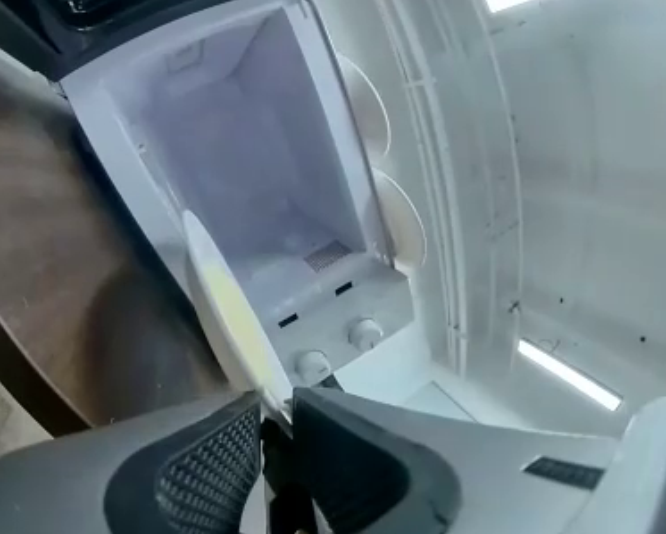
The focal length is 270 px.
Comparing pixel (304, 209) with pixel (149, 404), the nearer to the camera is pixel (149, 404).
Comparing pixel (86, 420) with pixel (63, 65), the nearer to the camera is pixel (86, 420).
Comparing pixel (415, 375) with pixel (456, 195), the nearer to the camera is pixel (456, 195).
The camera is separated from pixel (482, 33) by 178 centimetres.
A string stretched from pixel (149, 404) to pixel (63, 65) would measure 24 centimetres.
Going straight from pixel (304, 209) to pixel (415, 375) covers 395 centimetres.
